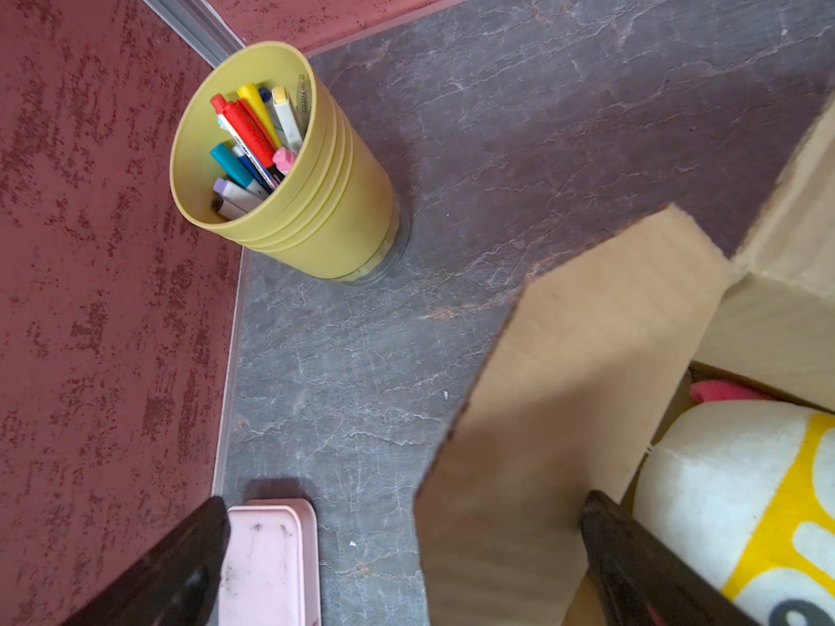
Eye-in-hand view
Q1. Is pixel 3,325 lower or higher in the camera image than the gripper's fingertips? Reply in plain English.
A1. Pixel 3,325 is higher in the camera image.

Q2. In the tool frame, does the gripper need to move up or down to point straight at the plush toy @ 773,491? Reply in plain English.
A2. To aim directly at the plush toy @ 773,491, the end effector must shift, in its own frame, down.

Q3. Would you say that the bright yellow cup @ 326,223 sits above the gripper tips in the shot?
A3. Yes.

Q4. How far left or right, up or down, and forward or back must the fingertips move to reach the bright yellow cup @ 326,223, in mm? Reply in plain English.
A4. The move that takes the tool tip to the bright yellow cup @ 326,223, in its own frame, is 48 mm to the left, 32 mm up and 171 mm forward.

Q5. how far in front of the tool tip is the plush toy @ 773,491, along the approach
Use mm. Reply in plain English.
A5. The forward offset of the plush toy @ 773,491 from the gripper's fingertips along the tool axis is 36 mm.

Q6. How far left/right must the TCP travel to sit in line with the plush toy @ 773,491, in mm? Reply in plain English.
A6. The arm's lateral step to align the jaws with the plush toy @ 773,491 is 153 mm to the right.

